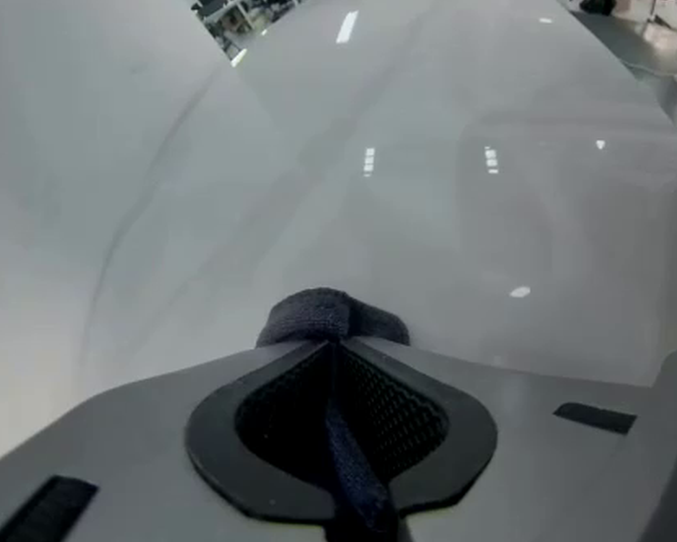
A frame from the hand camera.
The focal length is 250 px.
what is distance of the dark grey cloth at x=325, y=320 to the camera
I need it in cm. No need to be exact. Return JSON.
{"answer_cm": 11}

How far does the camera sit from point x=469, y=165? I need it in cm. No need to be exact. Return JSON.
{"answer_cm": 13}

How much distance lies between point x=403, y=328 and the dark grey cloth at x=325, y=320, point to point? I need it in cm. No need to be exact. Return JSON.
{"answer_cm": 4}

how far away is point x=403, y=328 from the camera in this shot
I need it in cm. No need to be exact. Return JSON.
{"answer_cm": 12}

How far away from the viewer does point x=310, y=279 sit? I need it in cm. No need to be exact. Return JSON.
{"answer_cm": 14}

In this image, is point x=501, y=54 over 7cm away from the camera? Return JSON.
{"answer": true}

